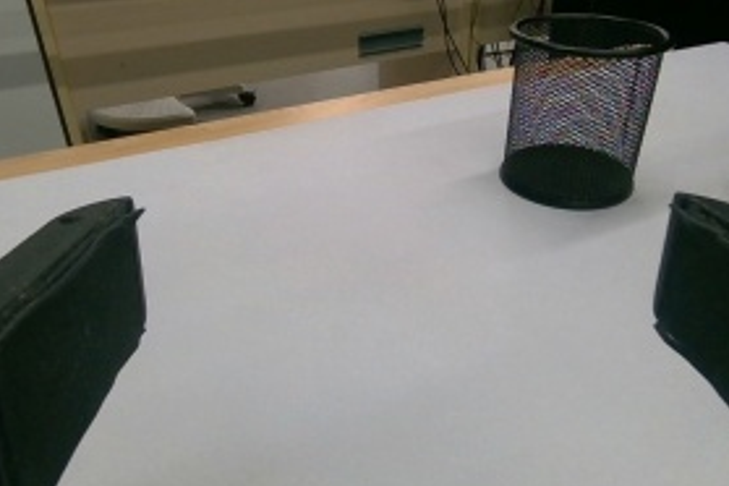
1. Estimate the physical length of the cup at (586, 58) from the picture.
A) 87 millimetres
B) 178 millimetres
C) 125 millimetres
C)
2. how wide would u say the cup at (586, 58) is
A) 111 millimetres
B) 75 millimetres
B)
